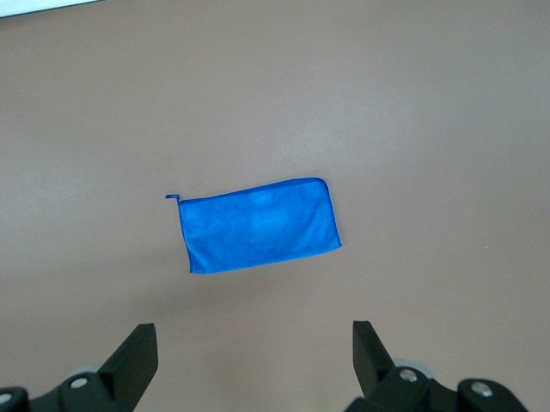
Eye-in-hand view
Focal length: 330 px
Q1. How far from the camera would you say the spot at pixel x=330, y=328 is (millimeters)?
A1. roughly 657 mm

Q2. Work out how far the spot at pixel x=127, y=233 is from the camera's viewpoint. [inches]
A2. roughly 25.6 in

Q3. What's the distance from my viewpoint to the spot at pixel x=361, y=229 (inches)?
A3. roughly 25.3 in

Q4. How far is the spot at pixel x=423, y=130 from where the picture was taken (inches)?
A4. roughly 24.6 in

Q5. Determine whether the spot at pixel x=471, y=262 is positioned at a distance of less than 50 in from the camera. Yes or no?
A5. yes

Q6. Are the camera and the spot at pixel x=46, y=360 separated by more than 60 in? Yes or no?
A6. no

